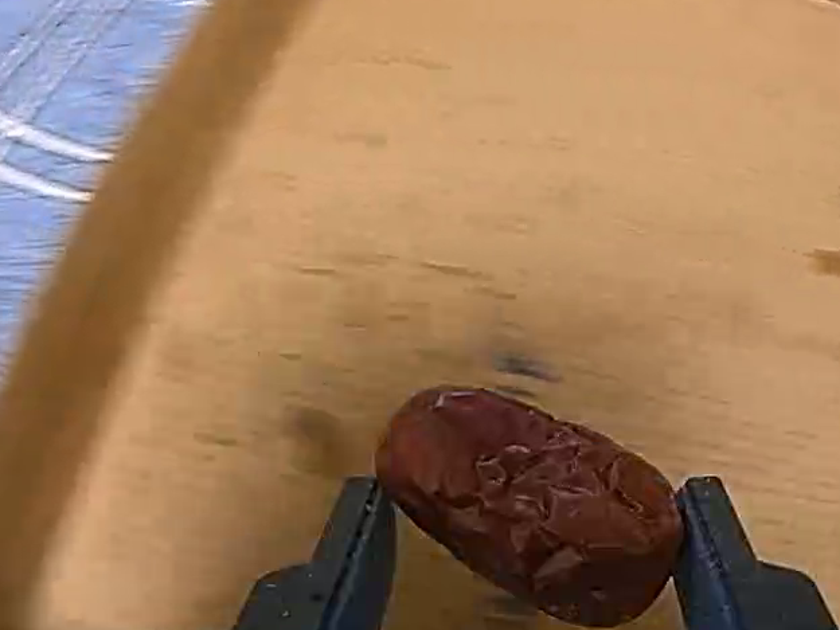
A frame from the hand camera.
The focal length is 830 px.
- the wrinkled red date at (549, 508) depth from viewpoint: 10.5 centimetres
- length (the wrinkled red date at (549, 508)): 4.4 centimetres
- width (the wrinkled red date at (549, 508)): 2.4 centimetres
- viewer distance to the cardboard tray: 23.5 centimetres
